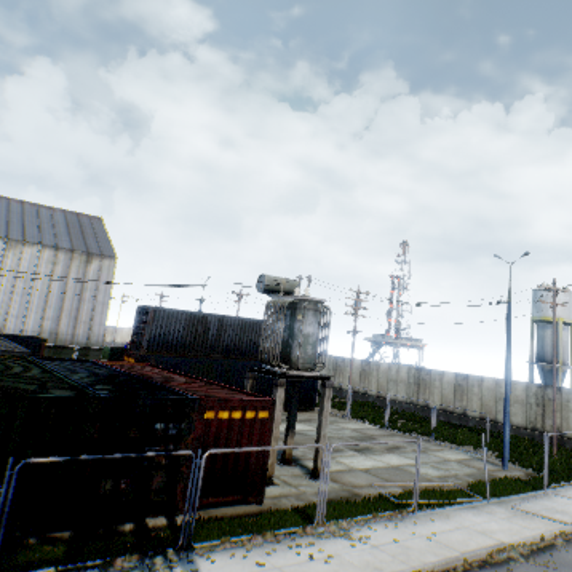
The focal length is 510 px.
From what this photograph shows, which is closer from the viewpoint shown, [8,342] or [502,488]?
[502,488]

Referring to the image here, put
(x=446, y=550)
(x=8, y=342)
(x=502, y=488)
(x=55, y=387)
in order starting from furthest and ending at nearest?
(x=8, y=342) > (x=502, y=488) > (x=55, y=387) > (x=446, y=550)

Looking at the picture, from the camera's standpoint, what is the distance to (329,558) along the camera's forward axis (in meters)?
13.2

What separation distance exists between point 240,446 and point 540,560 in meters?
8.95

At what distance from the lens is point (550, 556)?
1452 centimetres

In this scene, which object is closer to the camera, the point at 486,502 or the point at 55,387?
the point at 55,387

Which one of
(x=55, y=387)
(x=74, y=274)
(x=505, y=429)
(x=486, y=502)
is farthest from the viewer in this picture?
(x=74, y=274)

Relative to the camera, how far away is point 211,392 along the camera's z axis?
18603 mm

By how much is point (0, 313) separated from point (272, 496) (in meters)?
42.8

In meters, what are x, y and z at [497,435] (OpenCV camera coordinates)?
(13.39, 9.14, 31.85)

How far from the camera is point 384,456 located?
25058 mm

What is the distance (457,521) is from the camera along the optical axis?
16.3 metres

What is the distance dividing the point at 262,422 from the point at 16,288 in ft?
144

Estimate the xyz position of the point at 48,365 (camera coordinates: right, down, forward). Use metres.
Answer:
(-9.26, 2.93, 22.92)

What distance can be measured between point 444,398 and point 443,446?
11.1 meters

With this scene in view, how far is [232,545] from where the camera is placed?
13395mm

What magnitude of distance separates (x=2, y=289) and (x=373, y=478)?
144ft

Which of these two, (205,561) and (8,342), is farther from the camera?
(8,342)

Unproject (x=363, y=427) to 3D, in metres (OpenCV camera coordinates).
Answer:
(5.14, 8.57, 33.05)

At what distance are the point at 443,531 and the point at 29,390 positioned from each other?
12.1 metres

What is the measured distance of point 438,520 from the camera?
16.4 metres

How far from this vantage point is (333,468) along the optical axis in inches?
861

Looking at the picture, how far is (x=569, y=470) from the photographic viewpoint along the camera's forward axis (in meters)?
24.5
